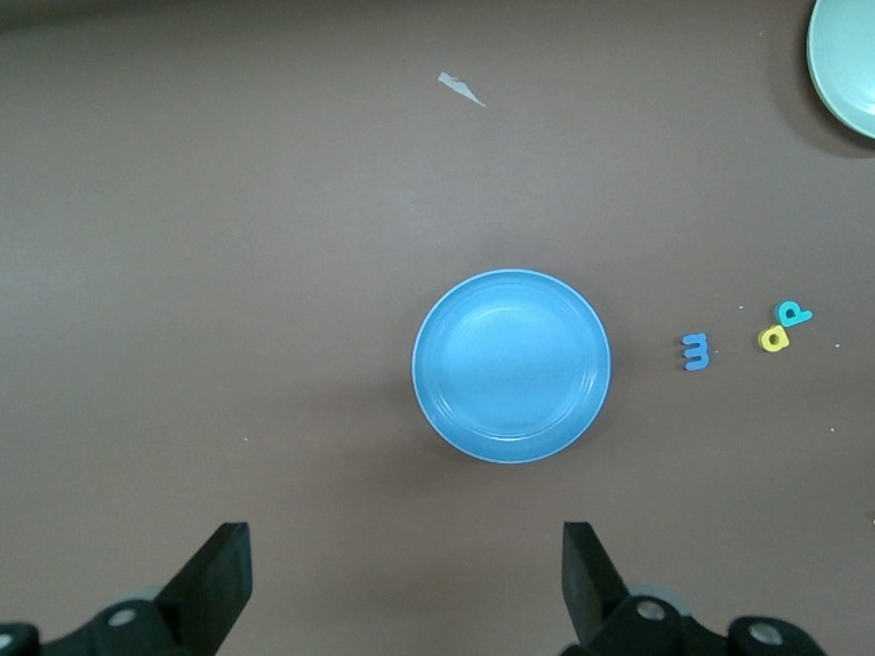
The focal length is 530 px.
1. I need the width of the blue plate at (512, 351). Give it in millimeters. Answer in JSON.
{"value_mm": 197}
